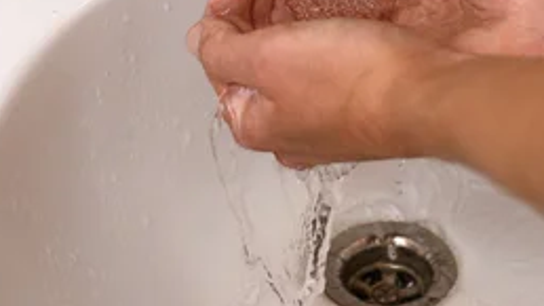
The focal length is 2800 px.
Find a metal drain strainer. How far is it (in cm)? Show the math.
Location: (389, 269)
Edge pixels: (327, 271), (456, 269)
Size in pixels = √((456 − 327)² + (271 − 269)²) = 129 px
Physical size ≈ 5.8 cm
Depth = focal length × physical size ÷ size in pixels = 2800 × 5.8 ÷ 129 = 125.9 cm
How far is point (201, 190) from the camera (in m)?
1.229
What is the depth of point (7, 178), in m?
1.127
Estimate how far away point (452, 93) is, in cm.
97.1
